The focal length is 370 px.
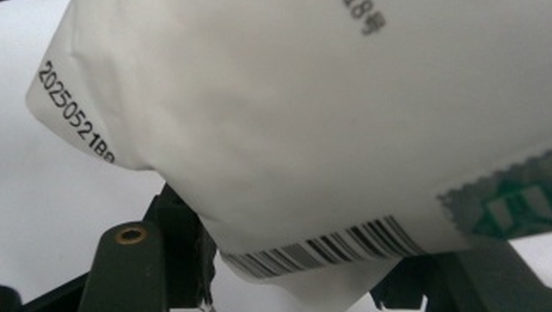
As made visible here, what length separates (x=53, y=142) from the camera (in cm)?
18.2

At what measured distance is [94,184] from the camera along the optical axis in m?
0.164

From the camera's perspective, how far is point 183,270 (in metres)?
0.077

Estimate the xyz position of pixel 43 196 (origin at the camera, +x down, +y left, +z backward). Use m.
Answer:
(0.018, 0.104, -0.158)

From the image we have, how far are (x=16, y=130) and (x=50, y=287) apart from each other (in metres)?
0.101

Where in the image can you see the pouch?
(363, 82)

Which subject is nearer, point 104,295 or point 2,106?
point 104,295

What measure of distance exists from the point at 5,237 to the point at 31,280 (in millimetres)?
26

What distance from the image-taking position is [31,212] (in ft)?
0.497

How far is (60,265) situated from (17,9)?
0.263 metres

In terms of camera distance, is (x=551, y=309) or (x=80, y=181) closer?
(x=551, y=309)

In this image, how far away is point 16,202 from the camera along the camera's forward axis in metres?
0.155

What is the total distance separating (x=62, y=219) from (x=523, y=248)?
0.618 ft

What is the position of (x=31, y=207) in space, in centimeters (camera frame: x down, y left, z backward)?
(2.2, 10.7, -15.3)

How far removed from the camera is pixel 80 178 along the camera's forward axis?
0.546 ft

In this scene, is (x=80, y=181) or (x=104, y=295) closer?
(x=104, y=295)

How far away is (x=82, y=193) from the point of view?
160 millimetres

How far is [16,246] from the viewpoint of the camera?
0.460 ft
